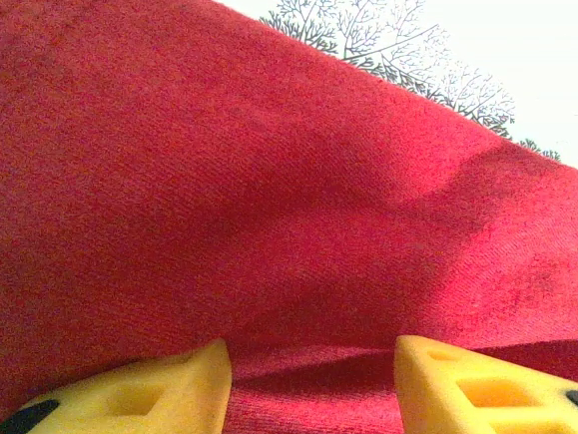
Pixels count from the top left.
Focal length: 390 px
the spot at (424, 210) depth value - 4.1 in.
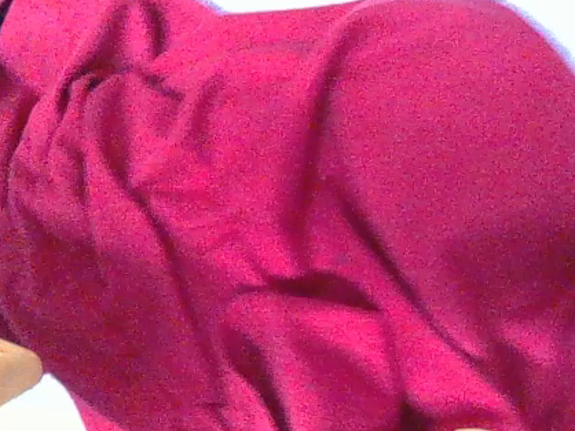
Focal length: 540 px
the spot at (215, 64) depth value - 11.2 in.
